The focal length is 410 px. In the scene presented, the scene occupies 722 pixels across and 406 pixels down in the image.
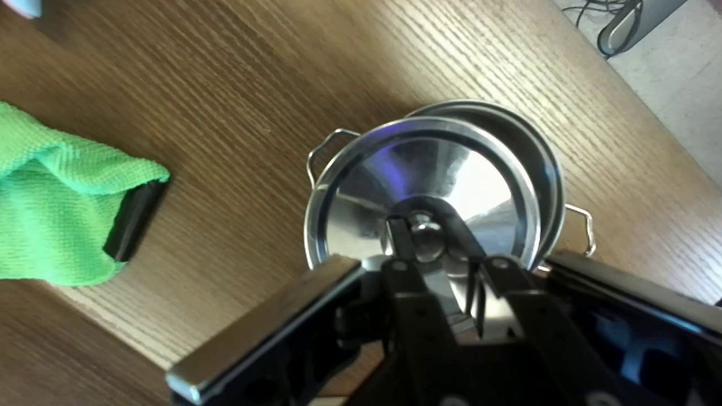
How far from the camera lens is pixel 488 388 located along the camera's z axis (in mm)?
81

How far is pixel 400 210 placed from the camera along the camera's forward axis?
182mm

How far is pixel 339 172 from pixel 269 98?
0.064 m

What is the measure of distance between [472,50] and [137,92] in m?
0.171

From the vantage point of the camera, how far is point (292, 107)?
0.704ft

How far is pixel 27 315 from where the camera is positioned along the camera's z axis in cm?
23.7

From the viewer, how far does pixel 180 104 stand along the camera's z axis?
21.2 cm

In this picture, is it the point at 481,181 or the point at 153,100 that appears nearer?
the point at 481,181

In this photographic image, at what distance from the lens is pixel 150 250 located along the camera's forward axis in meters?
0.230

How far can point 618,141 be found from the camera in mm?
226

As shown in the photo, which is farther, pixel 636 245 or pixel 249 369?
pixel 636 245

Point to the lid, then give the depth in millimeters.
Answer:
[423,175], 182 millimeters

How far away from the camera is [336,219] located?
7.33 inches

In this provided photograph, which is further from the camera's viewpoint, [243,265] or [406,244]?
[243,265]

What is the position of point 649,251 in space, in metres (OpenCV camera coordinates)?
(0.168, 0.028, 0.242)

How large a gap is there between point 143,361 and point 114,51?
175 millimetres

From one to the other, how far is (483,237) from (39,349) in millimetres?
259

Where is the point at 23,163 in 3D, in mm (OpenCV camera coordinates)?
(-157, -19, 193)
